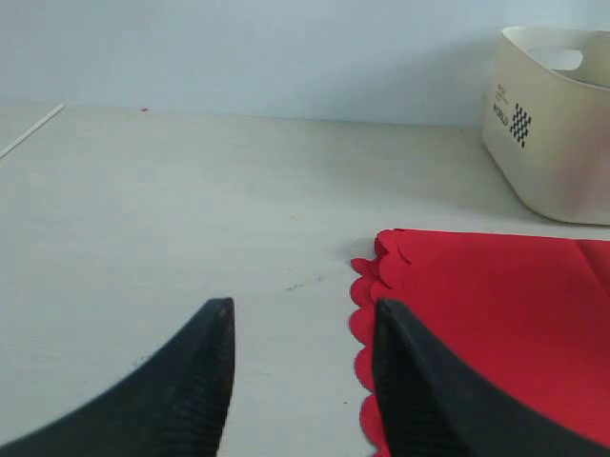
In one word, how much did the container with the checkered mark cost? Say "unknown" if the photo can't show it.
Unknown
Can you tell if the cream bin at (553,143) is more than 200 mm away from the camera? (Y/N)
Y
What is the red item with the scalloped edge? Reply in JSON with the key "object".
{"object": "cloth"}
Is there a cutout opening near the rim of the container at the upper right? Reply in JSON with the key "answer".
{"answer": "yes"}
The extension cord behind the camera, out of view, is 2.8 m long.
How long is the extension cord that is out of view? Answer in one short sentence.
The extension cord is 2.8 m long.
